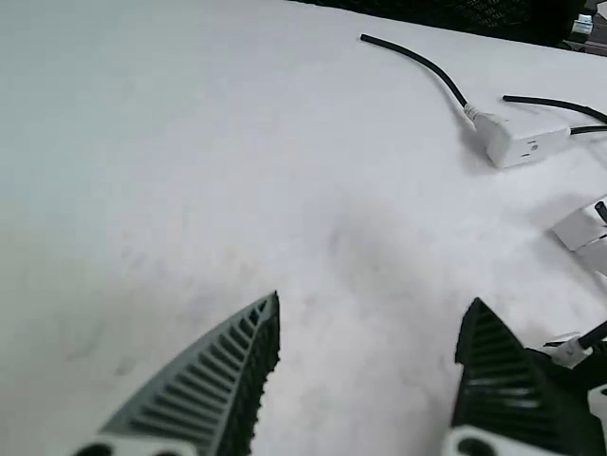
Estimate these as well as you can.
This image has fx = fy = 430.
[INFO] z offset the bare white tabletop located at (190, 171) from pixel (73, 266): 3.5 centimetres
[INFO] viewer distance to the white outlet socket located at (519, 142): 26.6 centimetres
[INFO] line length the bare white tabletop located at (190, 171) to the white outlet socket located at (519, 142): 20.3 centimetres
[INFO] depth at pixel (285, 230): 24.8 centimetres
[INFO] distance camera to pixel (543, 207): 26.5 centimetres
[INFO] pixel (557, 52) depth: 33.8 centimetres
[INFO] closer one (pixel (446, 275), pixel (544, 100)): pixel (446, 275)
